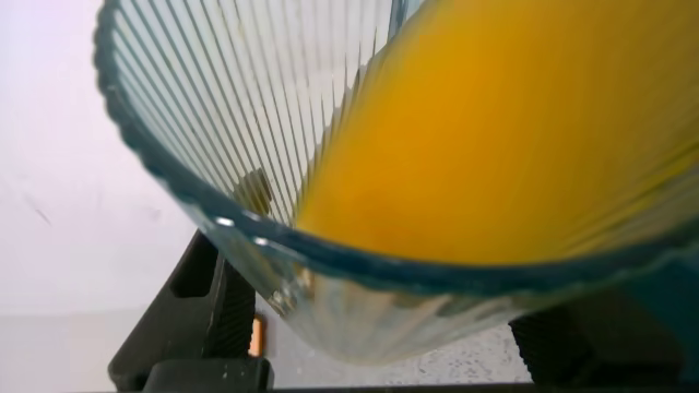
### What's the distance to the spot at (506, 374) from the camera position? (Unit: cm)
26.5 cm

